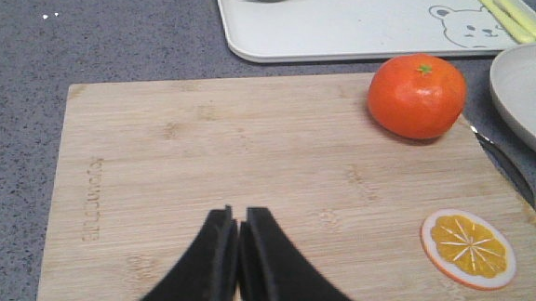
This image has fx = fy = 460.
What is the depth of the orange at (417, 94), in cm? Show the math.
Actual size ≈ 6.5 cm
Endpoints: (403, 136), (430, 56)
Size in the image = √((430 - 403)² + (136 - 56)²) = 84 px
Depth = focal length · actual size / size in the image = 460 · 6.5 / 84 = 35.6 cm
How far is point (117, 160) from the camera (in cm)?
32.5
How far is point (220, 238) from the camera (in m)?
0.094
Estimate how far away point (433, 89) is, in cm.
33.8
